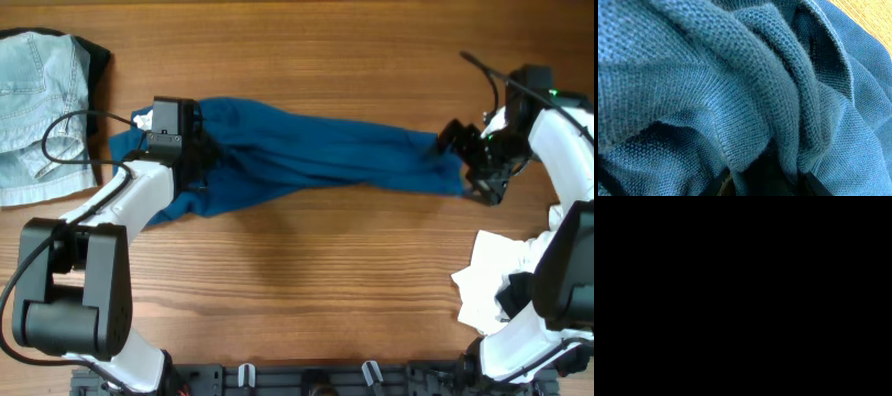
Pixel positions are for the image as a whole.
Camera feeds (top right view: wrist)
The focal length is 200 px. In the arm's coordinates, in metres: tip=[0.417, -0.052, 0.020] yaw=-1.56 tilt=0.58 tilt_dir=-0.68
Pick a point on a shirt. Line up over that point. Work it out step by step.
Shirt: at (768, 138)
Spot straight below the gripper: (766, 177)
Error right in the picture ≈ -0.004 m
Error up in the picture ≈ 0.021 m
Picture right, in the arm's axes = (cos(yaw), sin(yaw)) = (cos(-1.56), sin(-1.56)) = (0.011, -1.000)
Picture up, in the arm's axes = (-sin(yaw), cos(yaw)) = (1.000, 0.011)
Move = error right × picture right + error up × picture up = -0.004 × (0.011, -1.000) + 0.021 × (1.000, 0.011) = (0.021, 0.004) m
Goal = tip + move = (0.417, -0.052) + (0.021, 0.004) = (0.438, -0.048) m
Length of the move = √(0.021² + 0.004²) = 0.021 m
Lined up before the move (within 0.02 m)? 0.021 ≥ 0.02, so no
